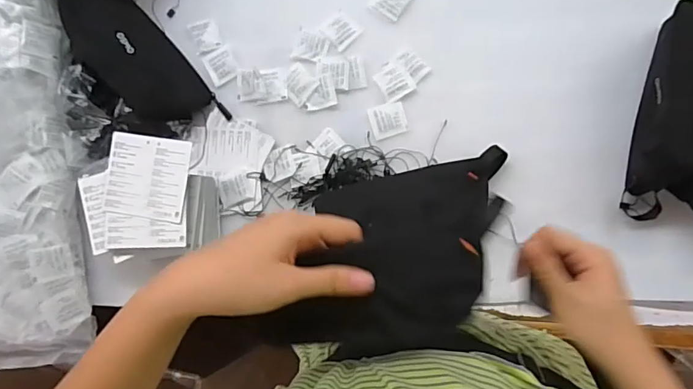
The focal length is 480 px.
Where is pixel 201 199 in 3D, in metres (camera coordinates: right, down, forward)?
(-0.164, 0.007, 0.570)

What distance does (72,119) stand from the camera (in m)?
0.611

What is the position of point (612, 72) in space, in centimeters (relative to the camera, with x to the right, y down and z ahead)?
(29.5, -13.6, 51.8)

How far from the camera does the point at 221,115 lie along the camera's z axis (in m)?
0.616

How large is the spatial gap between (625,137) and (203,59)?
0.511 m

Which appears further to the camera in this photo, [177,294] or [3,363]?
[3,363]

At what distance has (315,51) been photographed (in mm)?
602

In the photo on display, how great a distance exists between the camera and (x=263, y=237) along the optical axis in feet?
1.003

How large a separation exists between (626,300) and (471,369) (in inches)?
4.95

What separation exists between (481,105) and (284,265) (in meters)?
0.344

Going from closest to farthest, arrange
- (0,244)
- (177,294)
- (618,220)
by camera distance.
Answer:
(177,294) → (618,220) → (0,244)

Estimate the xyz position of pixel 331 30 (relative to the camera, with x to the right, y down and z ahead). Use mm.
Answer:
(-17, -199, 600)

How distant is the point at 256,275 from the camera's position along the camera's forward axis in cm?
30.3

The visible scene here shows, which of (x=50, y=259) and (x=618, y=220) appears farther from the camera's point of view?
(x=50, y=259)

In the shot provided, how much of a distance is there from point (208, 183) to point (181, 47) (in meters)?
0.183

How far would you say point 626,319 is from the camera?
13.11 inches

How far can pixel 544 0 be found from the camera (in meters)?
0.548

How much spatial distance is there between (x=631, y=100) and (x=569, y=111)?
2.62 inches

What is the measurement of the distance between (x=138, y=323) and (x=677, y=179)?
47.4cm

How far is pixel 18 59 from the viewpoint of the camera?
60.7 cm

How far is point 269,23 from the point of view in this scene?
0.620m

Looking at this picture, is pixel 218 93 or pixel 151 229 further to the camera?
pixel 218 93

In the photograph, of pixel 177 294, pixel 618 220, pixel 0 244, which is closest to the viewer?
pixel 177 294
